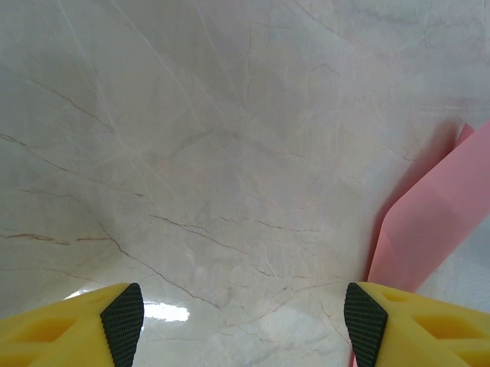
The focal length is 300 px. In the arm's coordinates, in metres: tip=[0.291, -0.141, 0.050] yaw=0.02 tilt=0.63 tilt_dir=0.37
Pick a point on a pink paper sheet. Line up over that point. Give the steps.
Pink paper sheet: pixel (438, 213)
Going straight down, the gripper lands at: (194, 255)
Error right in the picture ≈ 0.157 m
Error up in the picture ≈ -0.008 m (as if seen from straight overhead; perspective puts the point's pixel above the landing spot)
Picture right, in the arm's axes = (cos(yaw), sin(yaw)) = (cos(0.02), sin(0.02)) = (1.000, 0.020)
Picture up, in the arm's axes = (-sin(yaw), cos(yaw)) = (-0.020, 1.000)
Move = error right · picture right + error up · picture up = 0.157 · (1.000, 0.020) + (-0.008) · (-0.020, 1.000) = (0.157, -0.005) m
Goal = tip + move = (0.291, -0.141) + (0.157, -0.005) = (0.448, -0.146) m
Length of the move = √(0.157² + (-0.005)²) = 0.157 m
Lined up before moving (within 0.02 m)? 0.157 ≥ 0.02, so no
